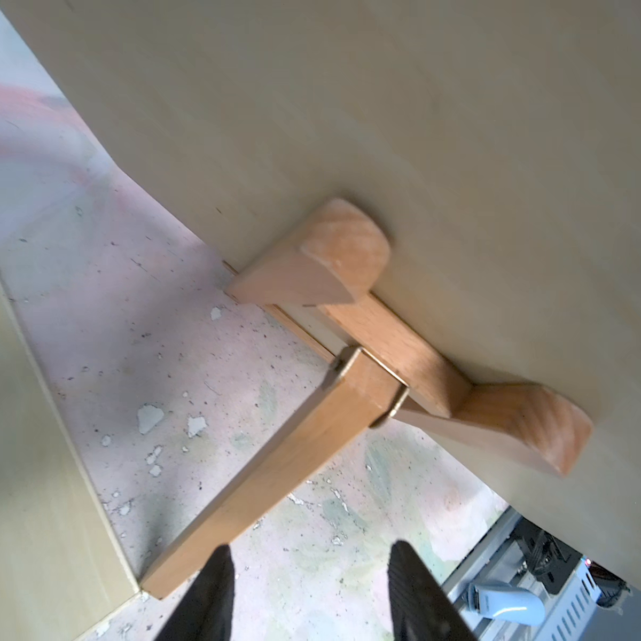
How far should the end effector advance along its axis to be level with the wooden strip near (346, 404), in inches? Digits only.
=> 1.3
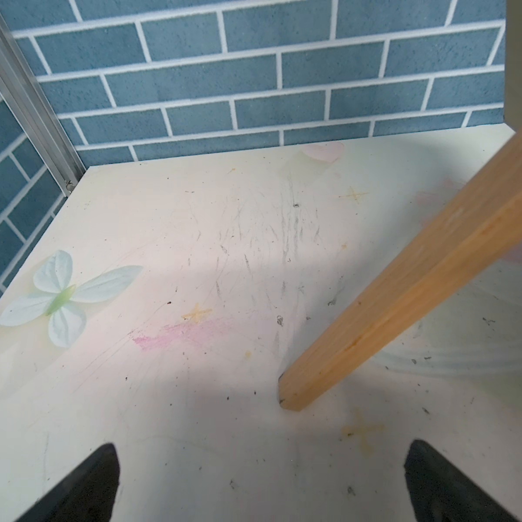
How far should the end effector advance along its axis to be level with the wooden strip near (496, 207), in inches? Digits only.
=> 0.6
